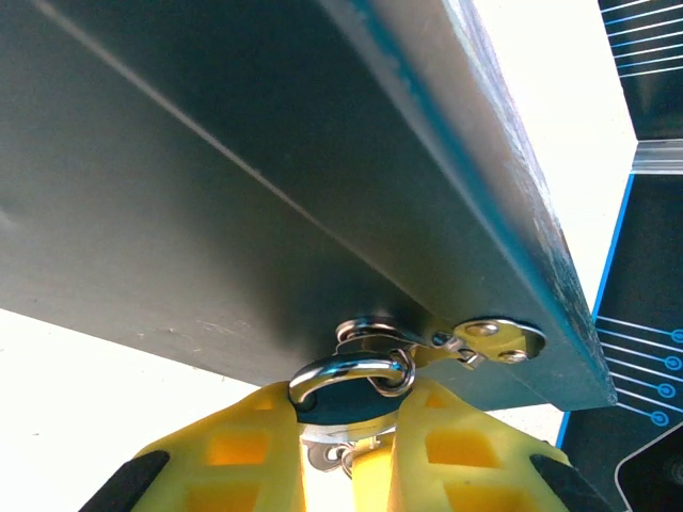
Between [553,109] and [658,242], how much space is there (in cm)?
37.0

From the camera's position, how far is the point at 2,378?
0.122 meters

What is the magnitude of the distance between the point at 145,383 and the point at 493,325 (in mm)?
134

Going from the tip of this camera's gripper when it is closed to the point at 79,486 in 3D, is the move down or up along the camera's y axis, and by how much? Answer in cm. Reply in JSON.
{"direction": "down", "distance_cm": 4.5}

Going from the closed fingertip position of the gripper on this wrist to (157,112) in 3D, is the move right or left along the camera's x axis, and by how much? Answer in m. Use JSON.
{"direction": "left", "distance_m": 0.019}

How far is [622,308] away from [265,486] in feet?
2.240

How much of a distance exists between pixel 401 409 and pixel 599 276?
583mm

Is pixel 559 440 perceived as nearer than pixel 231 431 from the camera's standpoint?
No

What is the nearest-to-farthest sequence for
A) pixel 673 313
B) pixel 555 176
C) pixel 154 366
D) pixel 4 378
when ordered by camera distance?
1. pixel 4 378
2. pixel 154 366
3. pixel 555 176
4. pixel 673 313

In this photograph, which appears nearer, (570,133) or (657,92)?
(570,133)

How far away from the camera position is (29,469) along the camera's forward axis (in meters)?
0.131

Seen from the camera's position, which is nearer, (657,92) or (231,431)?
(231,431)

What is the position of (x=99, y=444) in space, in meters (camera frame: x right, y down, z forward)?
(-0.085, 0.066, 0.144)

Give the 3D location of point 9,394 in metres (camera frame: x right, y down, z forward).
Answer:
(-0.100, 0.042, 0.124)

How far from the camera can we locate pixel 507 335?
0.070 m

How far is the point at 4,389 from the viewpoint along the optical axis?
12.3 cm

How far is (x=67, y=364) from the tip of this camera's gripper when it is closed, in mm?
99

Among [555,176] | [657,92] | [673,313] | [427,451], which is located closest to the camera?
[427,451]

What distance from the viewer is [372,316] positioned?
0.248 feet

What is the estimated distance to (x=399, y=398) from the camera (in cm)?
8.1

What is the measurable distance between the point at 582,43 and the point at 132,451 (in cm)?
47.2

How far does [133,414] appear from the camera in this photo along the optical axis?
0.150m

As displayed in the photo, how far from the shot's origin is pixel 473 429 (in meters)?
0.069

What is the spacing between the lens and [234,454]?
63mm

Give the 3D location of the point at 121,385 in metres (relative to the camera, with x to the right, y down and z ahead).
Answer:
(-0.078, 0.046, 0.146)

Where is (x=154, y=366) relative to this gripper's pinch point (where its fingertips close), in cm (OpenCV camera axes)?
(-7.1, 0.7, 6.0)

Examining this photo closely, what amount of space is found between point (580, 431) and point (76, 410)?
2.114 feet
